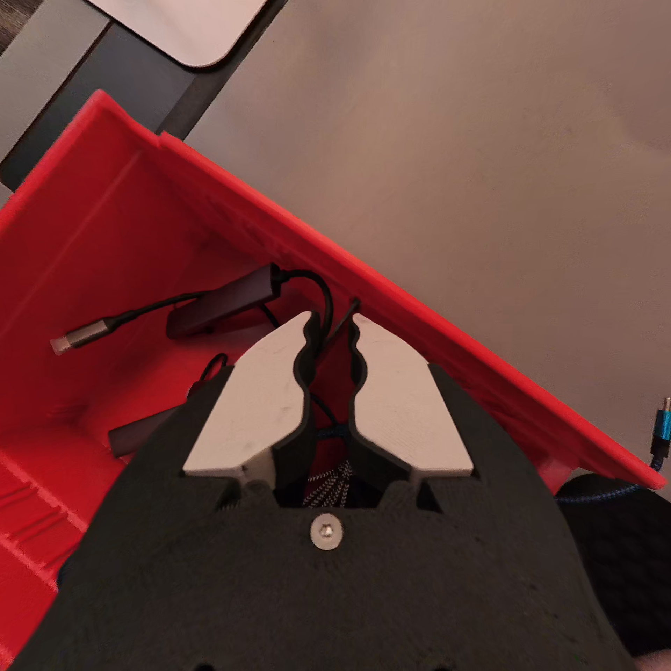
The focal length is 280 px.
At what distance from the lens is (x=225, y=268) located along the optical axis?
219 millimetres

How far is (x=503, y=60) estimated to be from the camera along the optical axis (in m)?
0.22

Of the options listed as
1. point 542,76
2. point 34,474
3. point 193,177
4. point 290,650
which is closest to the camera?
point 290,650

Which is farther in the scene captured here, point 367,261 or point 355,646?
point 367,261

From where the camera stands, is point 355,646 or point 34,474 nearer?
point 355,646

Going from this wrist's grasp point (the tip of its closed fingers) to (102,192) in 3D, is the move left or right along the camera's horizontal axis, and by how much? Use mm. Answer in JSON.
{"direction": "left", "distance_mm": 119}

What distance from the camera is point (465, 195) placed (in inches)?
8.52

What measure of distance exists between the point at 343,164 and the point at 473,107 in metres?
0.11

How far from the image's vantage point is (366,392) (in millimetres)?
84

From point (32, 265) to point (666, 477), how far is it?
16.15 inches

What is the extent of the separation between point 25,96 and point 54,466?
305 millimetres

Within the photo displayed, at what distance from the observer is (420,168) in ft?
0.72

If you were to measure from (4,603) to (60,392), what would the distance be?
0.11m

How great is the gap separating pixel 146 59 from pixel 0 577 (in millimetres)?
358

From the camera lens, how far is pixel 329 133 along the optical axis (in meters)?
0.22

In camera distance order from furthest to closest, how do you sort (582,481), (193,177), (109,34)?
(109,34), (582,481), (193,177)

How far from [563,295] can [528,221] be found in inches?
2.39

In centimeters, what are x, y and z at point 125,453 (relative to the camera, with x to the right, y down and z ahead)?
(-15.3, 8.6, 20.6)

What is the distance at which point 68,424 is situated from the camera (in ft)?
0.69

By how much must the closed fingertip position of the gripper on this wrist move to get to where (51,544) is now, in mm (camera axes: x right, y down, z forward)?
(-149, 119, 4)

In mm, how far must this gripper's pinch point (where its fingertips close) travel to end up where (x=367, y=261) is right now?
91

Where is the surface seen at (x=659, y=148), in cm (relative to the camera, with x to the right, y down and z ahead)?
(24.2, -13.9, 21.0)

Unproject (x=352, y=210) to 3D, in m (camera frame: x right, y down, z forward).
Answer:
(0.014, -0.098, 0.220)

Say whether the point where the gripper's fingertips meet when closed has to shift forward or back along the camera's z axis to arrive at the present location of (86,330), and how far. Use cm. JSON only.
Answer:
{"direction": "forward", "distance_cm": 2.5}

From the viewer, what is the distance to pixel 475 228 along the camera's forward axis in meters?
0.21

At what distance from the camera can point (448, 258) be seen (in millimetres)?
215

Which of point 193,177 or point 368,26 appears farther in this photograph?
point 368,26
